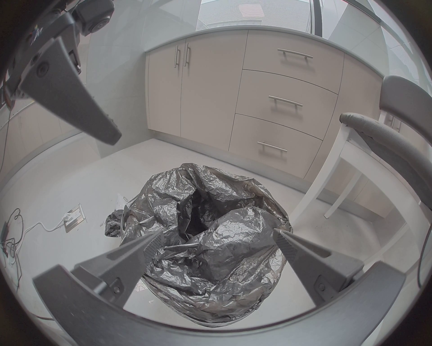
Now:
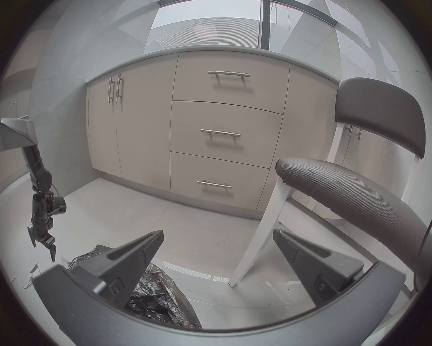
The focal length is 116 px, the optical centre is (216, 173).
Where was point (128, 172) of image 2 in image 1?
[188, 131]
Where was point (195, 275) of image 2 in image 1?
hidden
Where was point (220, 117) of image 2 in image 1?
[285, 88]
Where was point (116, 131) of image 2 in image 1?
[180, 93]
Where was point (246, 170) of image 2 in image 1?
[302, 138]
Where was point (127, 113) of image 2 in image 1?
[194, 77]
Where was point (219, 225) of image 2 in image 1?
[268, 188]
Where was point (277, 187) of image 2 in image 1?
[340, 132]
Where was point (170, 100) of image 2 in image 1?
[241, 68]
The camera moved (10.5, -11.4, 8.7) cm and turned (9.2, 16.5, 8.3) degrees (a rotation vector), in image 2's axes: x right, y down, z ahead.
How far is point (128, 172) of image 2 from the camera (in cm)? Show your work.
In image 1: (188, 131)
Lens distortion: too large to triangulate
Depth by eye ≈ 60.6 cm
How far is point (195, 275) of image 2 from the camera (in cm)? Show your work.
In image 1: hidden, so can't triangulate
Depth by eye ≈ 33.0 cm
